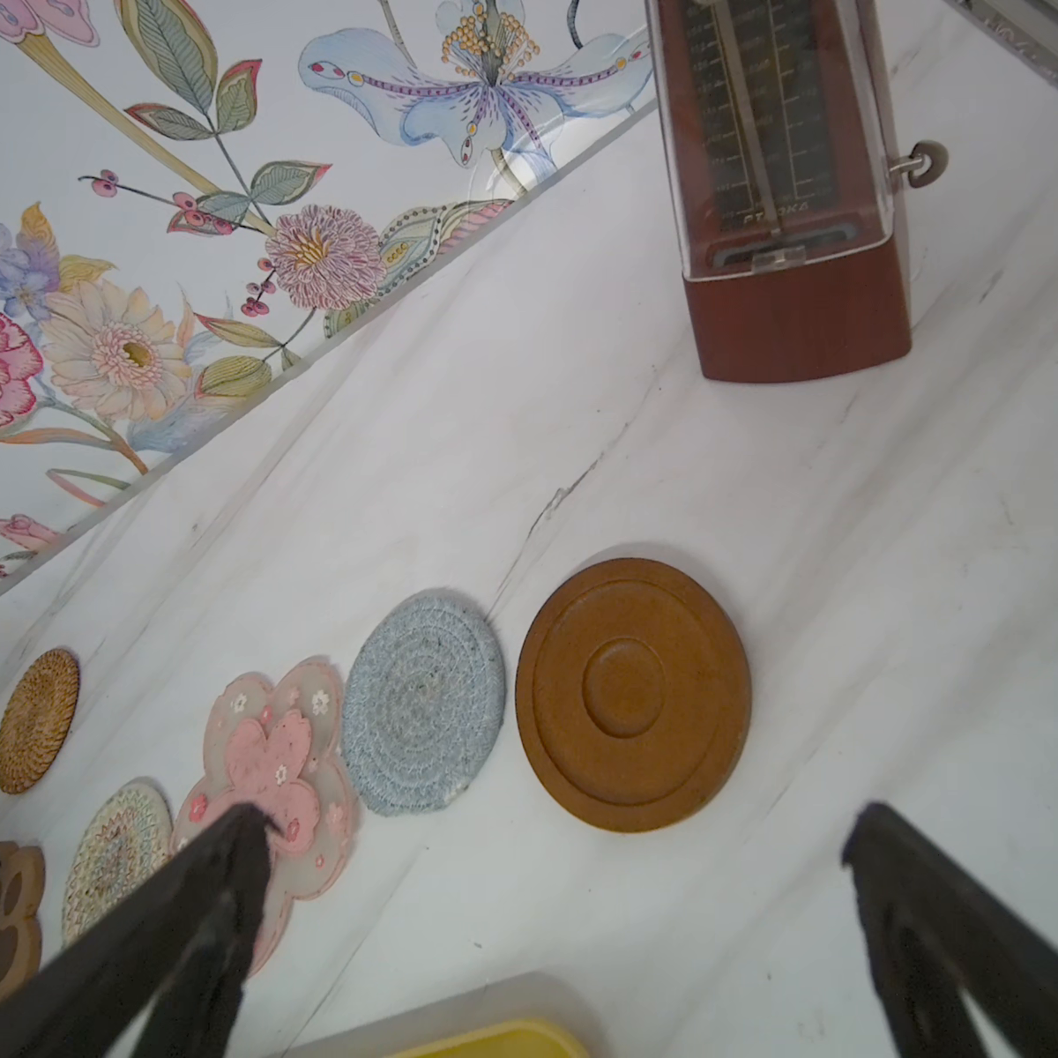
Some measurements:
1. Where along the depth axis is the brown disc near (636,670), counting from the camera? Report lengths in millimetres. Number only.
265
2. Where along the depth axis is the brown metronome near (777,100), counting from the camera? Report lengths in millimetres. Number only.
193
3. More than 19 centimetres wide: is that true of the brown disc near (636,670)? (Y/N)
N
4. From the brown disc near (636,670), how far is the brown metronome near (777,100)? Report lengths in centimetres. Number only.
20.9
